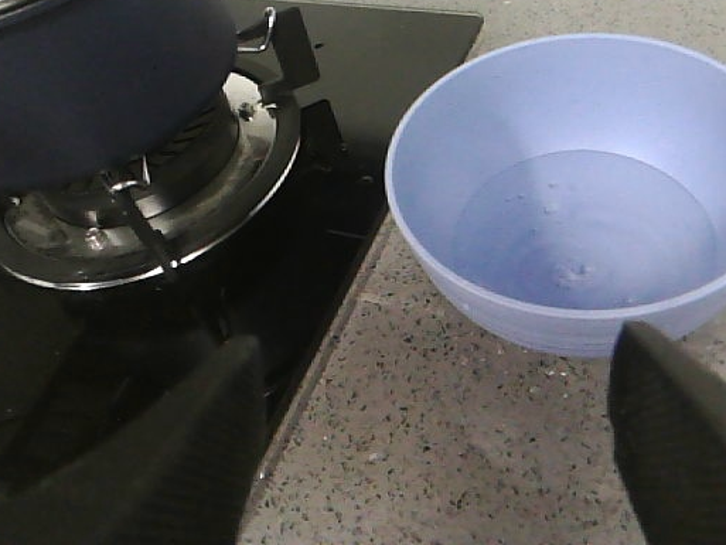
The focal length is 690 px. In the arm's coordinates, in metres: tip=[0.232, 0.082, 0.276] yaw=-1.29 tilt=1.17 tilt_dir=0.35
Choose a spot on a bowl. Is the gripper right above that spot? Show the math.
Bowl: at (586, 183)
Where the gripper would land: below the image
Gap right in the image ≈ 0.051 m
Gap up in the image ≈ 0.167 m
Image right, in the arm's axes = (cos(yaw), sin(yaw)) = (cos(-1.29), sin(-1.29)) = (0.277, -0.961)
Image up, in the arm's axes = (-sin(yaw), cos(yaw)) = (0.961, 0.277)
Move = gap right × image right + gap up × image up = 0.051 × (0.277, -0.961) + 0.167 × (0.961, 0.277) = (0.175, -0.003) m
Goal = tip + move = (0.232, 0.082) + (0.175, -0.003) = (0.407, 0.079) m
Length of the move = √(0.175² + (-0.003)²) = 0.175 m
Lined up (within 0.02 m)? 0.175 ≥ 0.02, so no
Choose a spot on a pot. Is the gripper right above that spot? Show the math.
Pot: at (109, 31)
Where the gripper would land: below the image
Gap right in the image ≈ -0.126 m
Gap up in the image ≈ 0.173 m
Image right, in the arm's axes = (cos(yaw), sin(yaw)) = (cos(-1.29), sin(-1.29)) = (0.277, -0.961)
Image up, in the arm's axes = (-sin(yaw), cos(yaw)) = (0.961, 0.277)
Move = gap right × image right + gap up × image up = -0.126 × (0.277, -0.961) + 0.173 × (0.961, 0.277) = (0.131, 0.169) m
Goal = tip + move = (0.232, 0.082) + (0.131, 0.169) = (0.363, 0.251) m
Length of the move = √(0.131² + 0.169²) = 0.214 m
Lined up (within 0.02 m)? 0.214 ≥ 0.02, so no
